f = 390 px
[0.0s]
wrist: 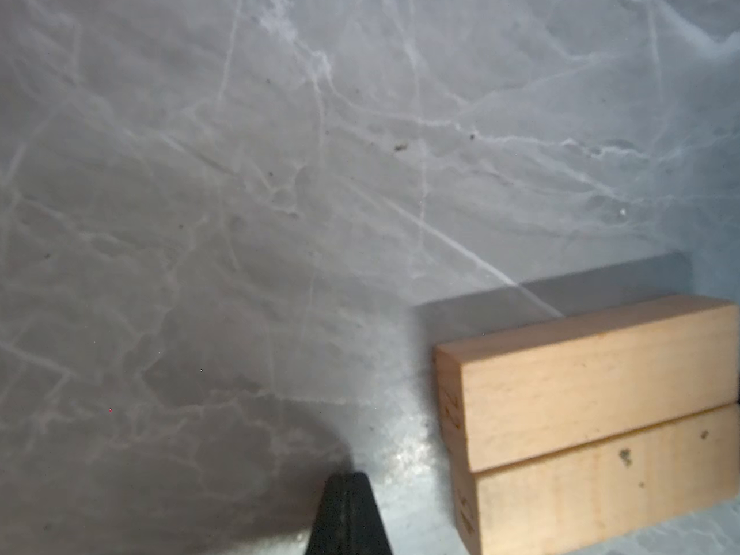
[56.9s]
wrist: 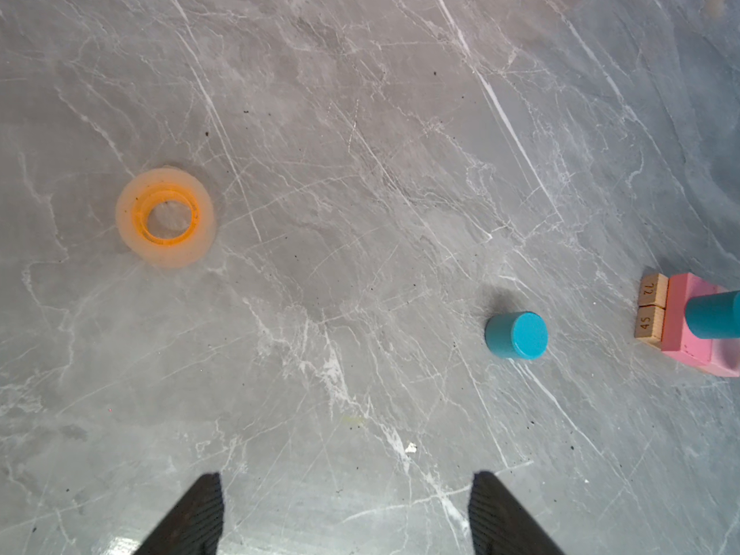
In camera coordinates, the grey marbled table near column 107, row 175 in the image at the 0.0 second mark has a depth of 7.7 cm.
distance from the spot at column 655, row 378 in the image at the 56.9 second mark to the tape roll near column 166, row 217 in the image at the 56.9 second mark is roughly 37.7 cm
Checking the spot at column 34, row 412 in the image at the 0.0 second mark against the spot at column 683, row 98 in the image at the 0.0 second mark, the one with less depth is the spot at column 34, row 412 in the image at the 0.0 second mark.
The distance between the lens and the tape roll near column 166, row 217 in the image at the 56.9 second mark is 22.8 cm.
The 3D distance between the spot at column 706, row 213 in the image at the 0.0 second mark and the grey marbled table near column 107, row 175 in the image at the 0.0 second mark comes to 15.3 cm.
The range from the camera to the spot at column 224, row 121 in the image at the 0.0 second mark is 8.1 cm.
